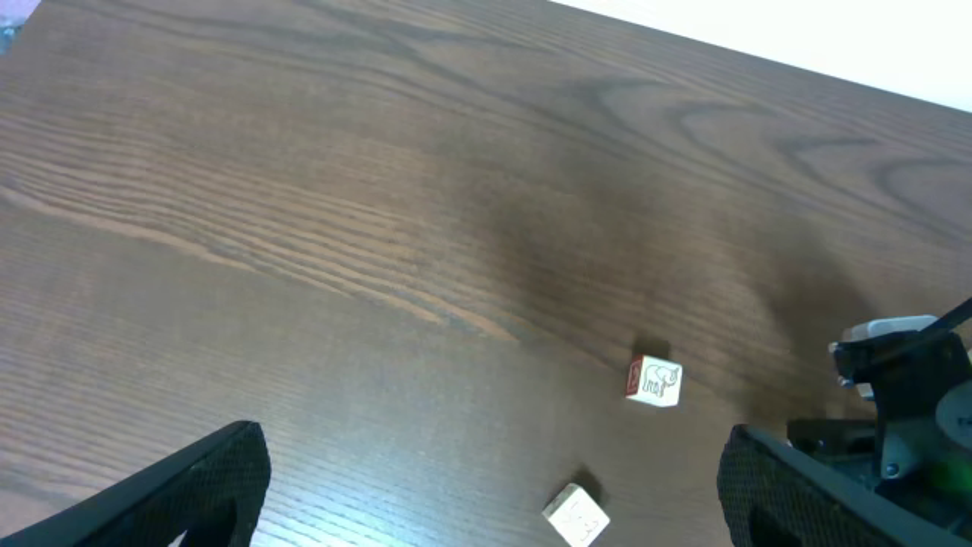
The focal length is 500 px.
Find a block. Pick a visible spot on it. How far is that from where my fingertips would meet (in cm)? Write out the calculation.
Where the fingertips would meet: at (484, 448), depth ≈ 9.5 cm
Block: at (653, 373), depth ≈ 36.2 cm
Forward = object depth − fingertip depth = 36.2 − 9.5 = 26.7 cm
Right of the fingertips ≈ 12.2 cm
Down from the fingertips ≈ 3.9 cm
Distance = √(forward² + right² + down²) = √(26.7² + 12.2² + 3.9²) = 29.6 cm
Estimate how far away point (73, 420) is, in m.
0.351
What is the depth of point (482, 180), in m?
0.432
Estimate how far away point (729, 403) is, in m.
0.389
